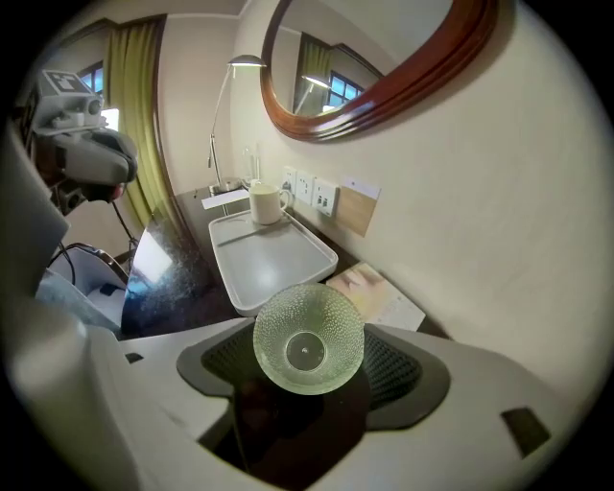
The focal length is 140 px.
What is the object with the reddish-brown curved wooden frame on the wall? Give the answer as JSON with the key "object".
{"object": "mirror"}
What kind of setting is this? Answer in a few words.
A desk in an indoor room
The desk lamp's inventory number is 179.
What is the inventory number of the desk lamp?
The desk lamp's inventory number is 179.
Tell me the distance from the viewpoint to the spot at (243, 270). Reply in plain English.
282 mm or so.
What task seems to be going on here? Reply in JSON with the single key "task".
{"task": "holding or moving a textured glass with the gripper"}
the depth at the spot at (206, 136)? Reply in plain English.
Around 874 mm.
